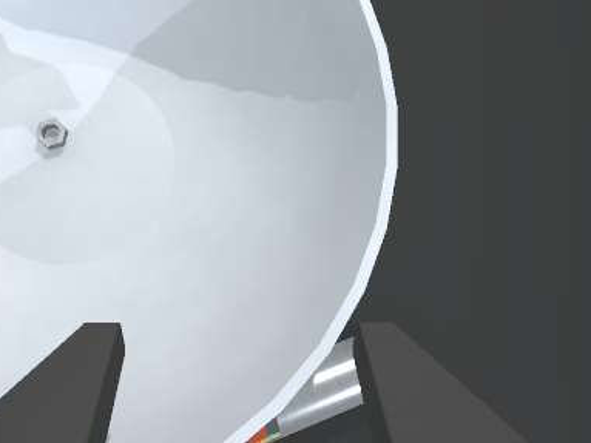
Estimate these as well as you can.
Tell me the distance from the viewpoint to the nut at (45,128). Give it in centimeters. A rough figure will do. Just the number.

17

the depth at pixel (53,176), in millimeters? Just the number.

167

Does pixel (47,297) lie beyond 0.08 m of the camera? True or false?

True.

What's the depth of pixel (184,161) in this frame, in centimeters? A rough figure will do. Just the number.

18

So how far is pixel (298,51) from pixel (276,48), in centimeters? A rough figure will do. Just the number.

1

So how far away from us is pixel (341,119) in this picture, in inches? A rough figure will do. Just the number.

6

